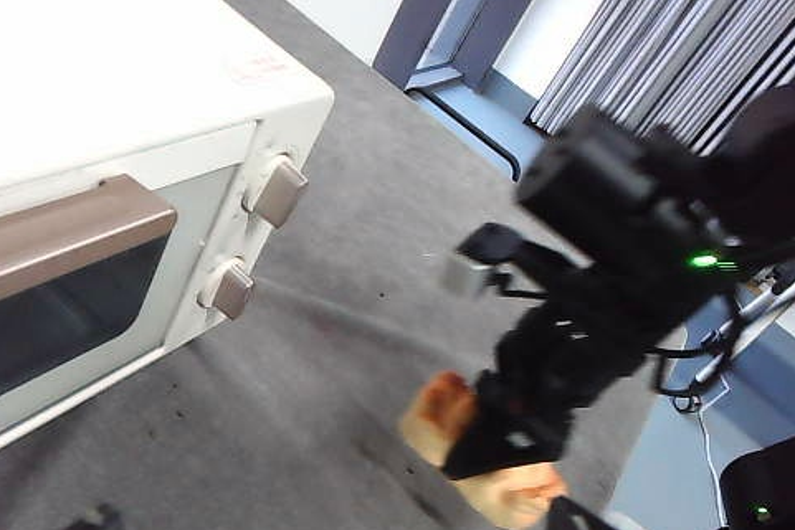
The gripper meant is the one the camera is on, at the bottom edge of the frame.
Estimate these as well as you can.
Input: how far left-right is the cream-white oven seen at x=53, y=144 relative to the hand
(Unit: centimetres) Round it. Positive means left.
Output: +10
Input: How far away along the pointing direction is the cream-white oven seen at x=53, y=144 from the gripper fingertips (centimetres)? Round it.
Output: 16
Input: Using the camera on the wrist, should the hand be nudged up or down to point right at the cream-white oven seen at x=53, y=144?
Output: up
